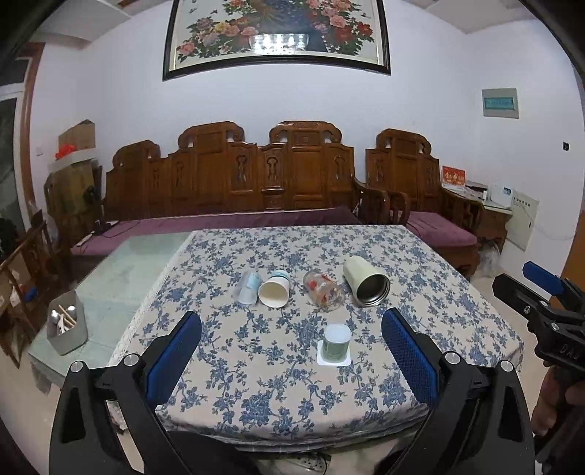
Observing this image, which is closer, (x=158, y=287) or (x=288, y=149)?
(x=158, y=287)

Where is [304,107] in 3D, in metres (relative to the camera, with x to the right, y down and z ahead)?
(0.091, -1.027, 1.410)

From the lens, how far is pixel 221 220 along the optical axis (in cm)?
140.1

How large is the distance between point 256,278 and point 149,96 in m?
1.857

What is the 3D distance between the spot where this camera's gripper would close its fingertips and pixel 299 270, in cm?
53.2

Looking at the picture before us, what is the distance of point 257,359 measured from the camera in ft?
1.250

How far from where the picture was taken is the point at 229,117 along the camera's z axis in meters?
1.410

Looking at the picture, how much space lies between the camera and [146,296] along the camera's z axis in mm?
529

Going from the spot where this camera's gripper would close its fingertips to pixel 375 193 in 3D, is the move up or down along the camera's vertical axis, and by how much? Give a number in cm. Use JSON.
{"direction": "up", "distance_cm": 33.3}

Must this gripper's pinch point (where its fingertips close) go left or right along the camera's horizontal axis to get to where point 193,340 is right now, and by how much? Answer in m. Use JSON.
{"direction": "left", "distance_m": 0.051}

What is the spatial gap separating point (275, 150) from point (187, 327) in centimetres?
158.6

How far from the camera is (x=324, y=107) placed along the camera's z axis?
1.411 meters

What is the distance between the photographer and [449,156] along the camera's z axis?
1516mm

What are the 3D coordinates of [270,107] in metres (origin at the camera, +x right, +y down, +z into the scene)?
(-0.156, -1.023, 1.401)

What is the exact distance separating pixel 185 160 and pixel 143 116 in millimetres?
629

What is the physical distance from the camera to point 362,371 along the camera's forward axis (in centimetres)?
35.0

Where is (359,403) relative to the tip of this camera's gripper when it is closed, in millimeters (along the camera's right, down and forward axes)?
(110, 217, 160)

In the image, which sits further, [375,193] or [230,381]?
[375,193]

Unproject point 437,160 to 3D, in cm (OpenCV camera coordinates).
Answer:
(124.0, -75.5, 151.9)

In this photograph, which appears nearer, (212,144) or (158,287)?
(158,287)

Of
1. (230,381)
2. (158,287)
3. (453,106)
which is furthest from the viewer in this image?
(453,106)

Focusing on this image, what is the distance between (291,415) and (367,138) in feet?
5.757

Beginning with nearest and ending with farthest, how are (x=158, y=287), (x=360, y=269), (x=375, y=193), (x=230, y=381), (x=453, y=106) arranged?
1. (x=230, y=381)
2. (x=360, y=269)
3. (x=158, y=287)
4. (x=375, y=193)
5. (x=453, y=106)

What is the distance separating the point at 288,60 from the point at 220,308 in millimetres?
1707

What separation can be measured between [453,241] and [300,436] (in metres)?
1.327

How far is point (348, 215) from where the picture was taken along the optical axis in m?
1.458

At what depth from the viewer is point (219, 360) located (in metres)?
0.372
